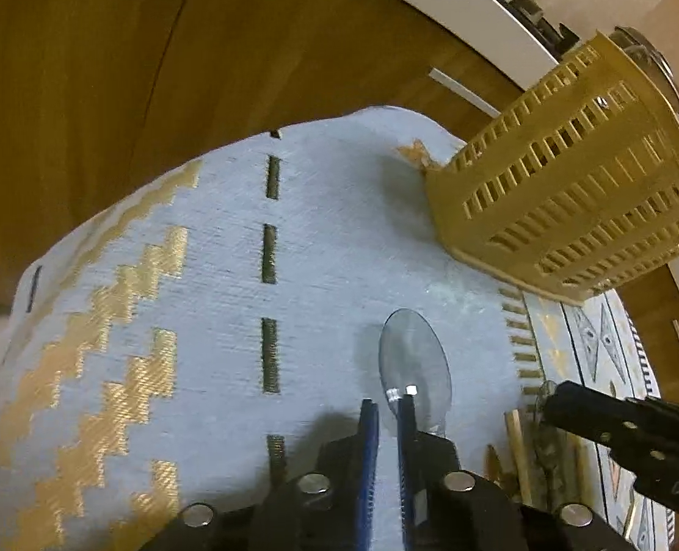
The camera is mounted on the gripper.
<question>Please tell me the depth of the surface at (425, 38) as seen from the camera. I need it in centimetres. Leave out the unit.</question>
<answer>28.4</answer>
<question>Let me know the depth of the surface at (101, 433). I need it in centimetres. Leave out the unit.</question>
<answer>8.5</answer>
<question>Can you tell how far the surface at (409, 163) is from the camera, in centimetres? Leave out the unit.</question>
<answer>22.9</answer>
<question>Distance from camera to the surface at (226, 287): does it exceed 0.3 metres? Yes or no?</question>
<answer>No.</answer>
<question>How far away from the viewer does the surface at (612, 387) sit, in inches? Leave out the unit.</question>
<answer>10.0</answer>
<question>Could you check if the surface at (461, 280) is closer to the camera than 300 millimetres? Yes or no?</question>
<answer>Yes.</answer>
